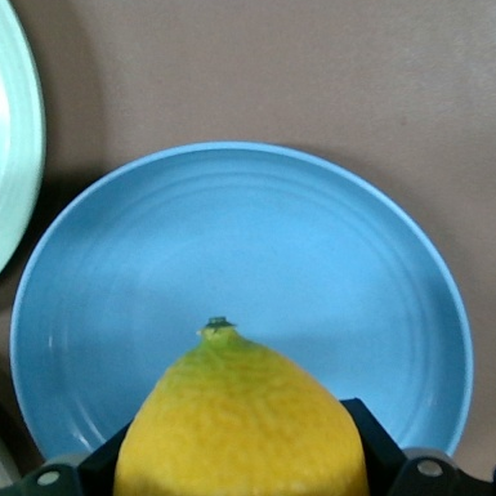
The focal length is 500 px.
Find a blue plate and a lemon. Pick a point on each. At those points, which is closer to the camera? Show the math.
Blue plate: pixel (264, 237), depth ≈ 22.0 cm
Lemon: pixel (241, 447), depth ≈ 9.7 cm
Compare the depths: 9.7 < 22.0
Closer to the camera: lemon
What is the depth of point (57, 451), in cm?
22.8
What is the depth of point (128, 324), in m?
0.232
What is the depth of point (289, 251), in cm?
22.1
